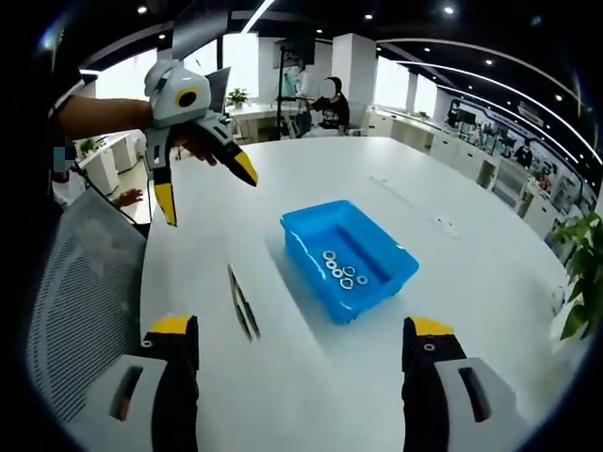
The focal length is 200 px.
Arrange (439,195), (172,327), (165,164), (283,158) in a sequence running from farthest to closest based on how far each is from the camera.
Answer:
(283,158) → (439,195) → (165,164) → (172,327)

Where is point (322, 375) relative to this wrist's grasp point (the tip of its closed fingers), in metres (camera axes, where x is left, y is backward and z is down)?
(-0.016, -0.039, 0.087)

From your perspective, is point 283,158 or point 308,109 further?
point 308,109

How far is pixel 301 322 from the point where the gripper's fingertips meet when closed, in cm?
9.9

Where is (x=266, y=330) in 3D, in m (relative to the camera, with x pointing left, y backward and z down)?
(0.042, -0.203, 0.113)

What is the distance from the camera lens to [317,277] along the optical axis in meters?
0.224

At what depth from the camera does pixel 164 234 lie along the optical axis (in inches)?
12.40

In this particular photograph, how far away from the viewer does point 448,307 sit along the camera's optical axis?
8.62 inches

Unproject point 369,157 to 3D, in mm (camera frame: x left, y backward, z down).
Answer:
(-248, -683, -272)

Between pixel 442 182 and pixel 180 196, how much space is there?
2.723 feet

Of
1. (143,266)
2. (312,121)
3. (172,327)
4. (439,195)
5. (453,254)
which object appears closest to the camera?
(172,327)

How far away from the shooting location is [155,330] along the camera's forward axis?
0.075 metres

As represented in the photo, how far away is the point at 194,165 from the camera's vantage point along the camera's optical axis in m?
0.592

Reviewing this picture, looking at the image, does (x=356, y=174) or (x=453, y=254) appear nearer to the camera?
(x=453, y=254)

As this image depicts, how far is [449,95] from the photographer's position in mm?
3698

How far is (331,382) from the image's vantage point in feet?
0.516

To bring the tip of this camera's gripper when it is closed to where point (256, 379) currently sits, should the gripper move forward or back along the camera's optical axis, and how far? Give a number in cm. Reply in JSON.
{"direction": "forward", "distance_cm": 3.2}

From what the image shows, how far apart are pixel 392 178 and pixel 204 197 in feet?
1.701

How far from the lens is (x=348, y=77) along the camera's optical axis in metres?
3.127

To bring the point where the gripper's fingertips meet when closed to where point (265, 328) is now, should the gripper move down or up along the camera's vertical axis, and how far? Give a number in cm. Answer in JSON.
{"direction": "down", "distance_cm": 5.0}

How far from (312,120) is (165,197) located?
2.567 meters

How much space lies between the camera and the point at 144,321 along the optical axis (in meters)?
0.181

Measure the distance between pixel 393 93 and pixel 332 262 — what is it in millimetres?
5253

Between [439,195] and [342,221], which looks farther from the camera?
[439,195]

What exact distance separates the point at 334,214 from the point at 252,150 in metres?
0.524

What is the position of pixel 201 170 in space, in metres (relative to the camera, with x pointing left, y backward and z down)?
(0.322, -0.550, -0.187)

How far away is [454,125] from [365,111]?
2960 mm
